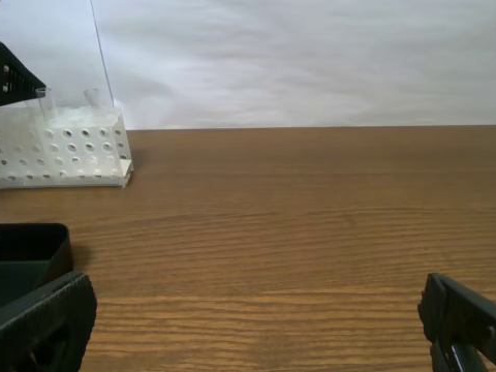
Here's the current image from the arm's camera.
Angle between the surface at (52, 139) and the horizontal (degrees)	90
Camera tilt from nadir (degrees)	58
